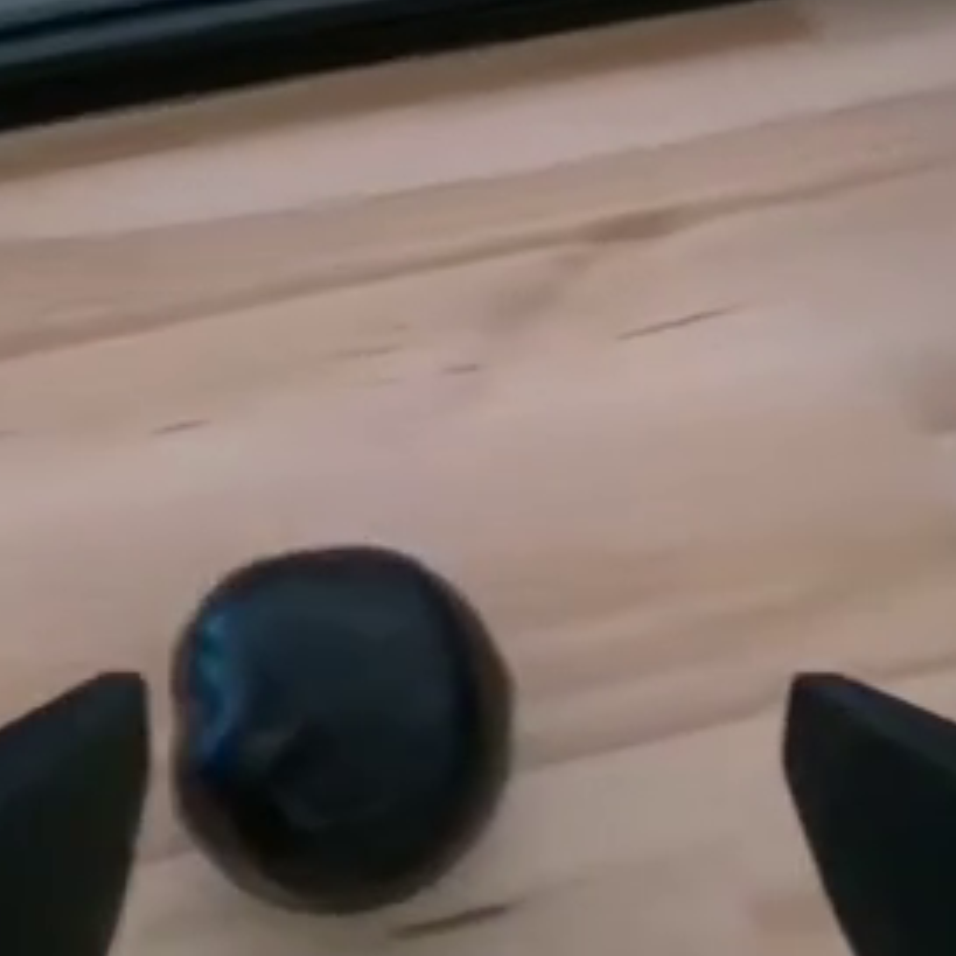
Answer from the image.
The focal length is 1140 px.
From this photo, how wide is the dark round fruit at (337, 730)? Roughly is fine.
Answer:
0.05 meters.
